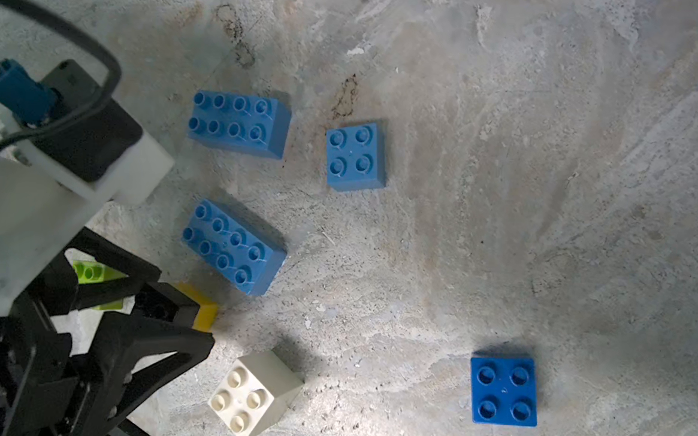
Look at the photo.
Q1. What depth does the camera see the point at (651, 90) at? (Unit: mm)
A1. It's 216 mm away.

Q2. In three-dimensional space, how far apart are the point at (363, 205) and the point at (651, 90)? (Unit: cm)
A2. It comes to 16.4 cm.

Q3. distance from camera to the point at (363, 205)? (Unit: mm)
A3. Somewhere near 252 mm.

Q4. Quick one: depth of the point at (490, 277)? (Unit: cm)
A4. Close to 22.5 cm.

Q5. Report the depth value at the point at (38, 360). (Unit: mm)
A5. Roughly 166 mm.

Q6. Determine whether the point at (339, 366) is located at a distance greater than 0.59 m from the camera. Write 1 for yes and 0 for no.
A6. 0

